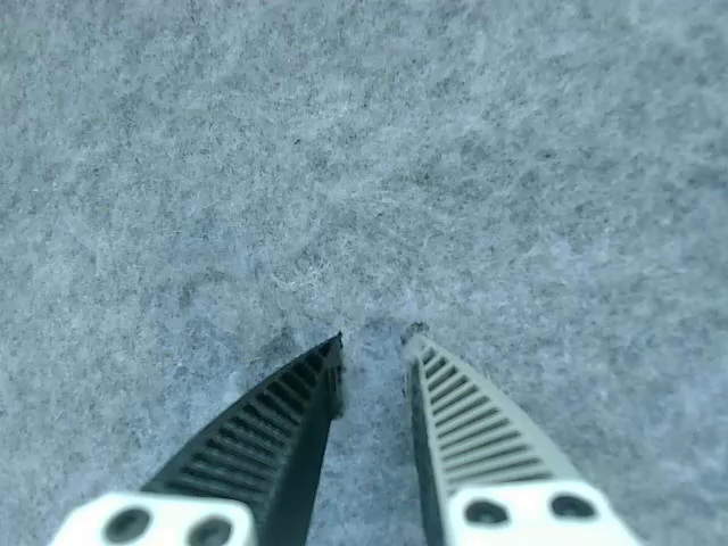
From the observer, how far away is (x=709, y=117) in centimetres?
10.3

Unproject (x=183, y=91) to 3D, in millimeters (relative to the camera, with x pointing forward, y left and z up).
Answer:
(157, 55, 55)

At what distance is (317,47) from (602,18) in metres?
0.069

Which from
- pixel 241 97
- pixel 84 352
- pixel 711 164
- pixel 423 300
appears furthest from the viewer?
pixel 84 352

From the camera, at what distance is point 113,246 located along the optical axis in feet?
0.551

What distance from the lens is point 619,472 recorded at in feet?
0.358

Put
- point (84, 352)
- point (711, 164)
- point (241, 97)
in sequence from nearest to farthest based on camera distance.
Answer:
1. point (711, 164)
2. point (241, 97)
3. point (84, 352)

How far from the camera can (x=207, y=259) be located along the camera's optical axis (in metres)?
0.152

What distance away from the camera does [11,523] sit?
189 mm

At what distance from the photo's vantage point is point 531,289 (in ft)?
0.381

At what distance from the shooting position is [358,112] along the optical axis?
0.133 metres

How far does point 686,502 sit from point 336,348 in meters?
0.081

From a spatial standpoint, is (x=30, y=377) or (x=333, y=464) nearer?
(x=333, y=464)

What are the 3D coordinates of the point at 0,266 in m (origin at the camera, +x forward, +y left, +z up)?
(0.191, 0.135, 0.002)

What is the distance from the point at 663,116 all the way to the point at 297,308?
0.316ft

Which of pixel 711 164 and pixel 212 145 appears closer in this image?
pixel 711 164

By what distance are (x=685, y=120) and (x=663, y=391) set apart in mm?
56

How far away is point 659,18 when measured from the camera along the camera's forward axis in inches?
4.18

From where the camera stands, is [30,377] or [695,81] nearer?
[695,81]

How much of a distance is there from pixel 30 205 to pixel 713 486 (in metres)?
0.217

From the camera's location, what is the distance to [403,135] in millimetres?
128

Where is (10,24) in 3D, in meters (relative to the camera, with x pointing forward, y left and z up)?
(0.190, 0.132, 0.092)

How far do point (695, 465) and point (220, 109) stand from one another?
0.482ft
